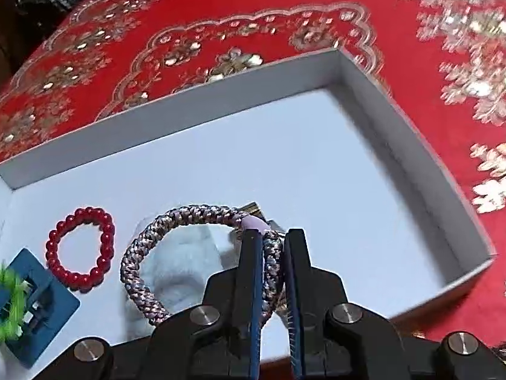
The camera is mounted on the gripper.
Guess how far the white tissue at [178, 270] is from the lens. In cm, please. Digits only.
21.2
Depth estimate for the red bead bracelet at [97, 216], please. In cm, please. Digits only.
25.3
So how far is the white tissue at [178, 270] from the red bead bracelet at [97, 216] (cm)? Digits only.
8.5
